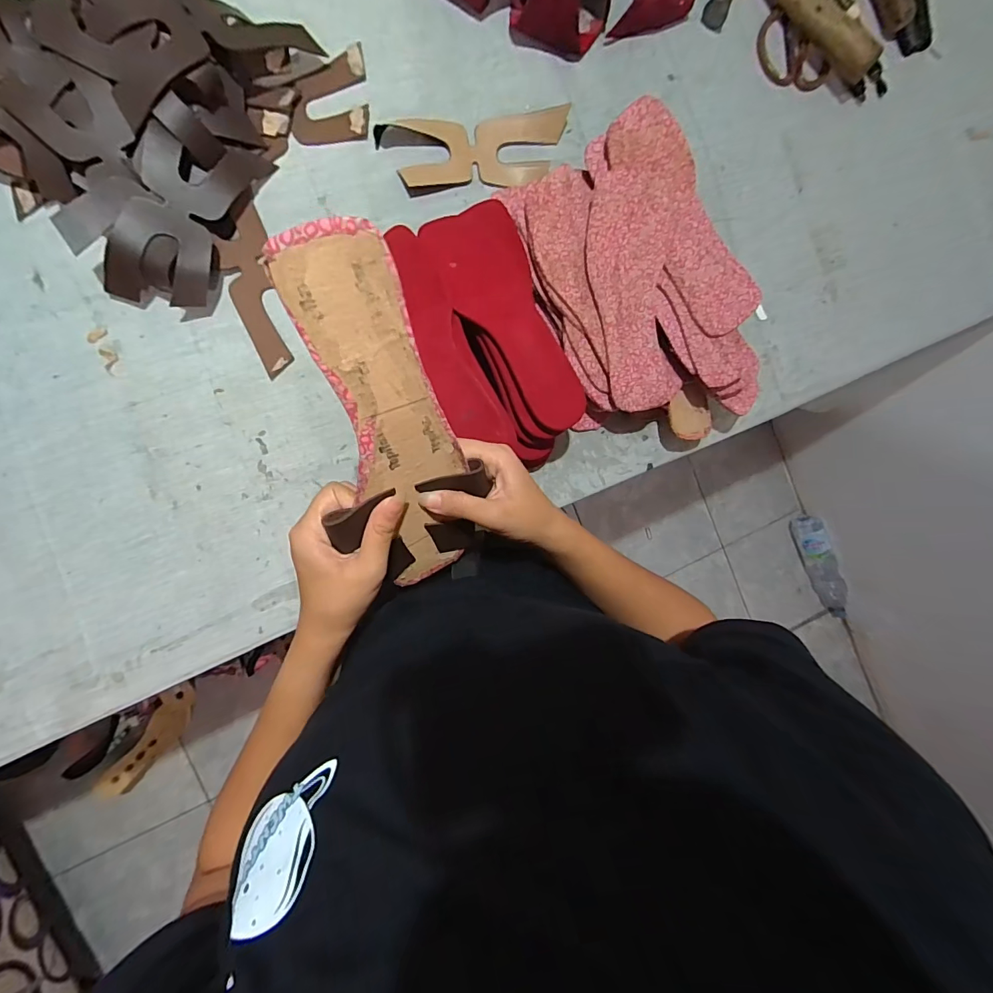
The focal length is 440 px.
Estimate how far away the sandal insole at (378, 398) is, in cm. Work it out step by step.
Edge pixels: (313, 222), (447, 567)
Real size ≈ 23.2 cm
Size in the image = √((447 - 313)² + (567 - 222)²) = 370 px
Depth = focal length × real size / size in the image = 440 × 23.2 / 370 = 27.6 cm
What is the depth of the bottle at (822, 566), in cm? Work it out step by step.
Edge pixels: (802, 515), (841, 618)
Real size ≈ 35.7 cm
Size in the image = √((841 - 802)² + (618 - 515)²) = 110 px
Depth = focal length × real size / size in the image = 440 × 35.7 / 110 = 142.8 cm
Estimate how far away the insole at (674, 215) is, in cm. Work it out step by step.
Edge pixels: (618, 116), (723, 335)
Real size ≈ 25.1 cm
Size in the image = √((723 - 618)² + (335 - 116)²) = 243 px
Depth = focal length × real size / size in the image = 440 × 25.1 / 243 = 45.4 cm
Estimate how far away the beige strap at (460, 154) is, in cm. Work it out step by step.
Edge pixels: (373, 138), (567, 121)
Real size ≈ 22.0 cm
Size in the image = √((567 - 373)² + (138 - 121)²) = 195 px
Depth = focal length × real size / size in the image = 440 × 22.0 / 195 = 49.6 cm
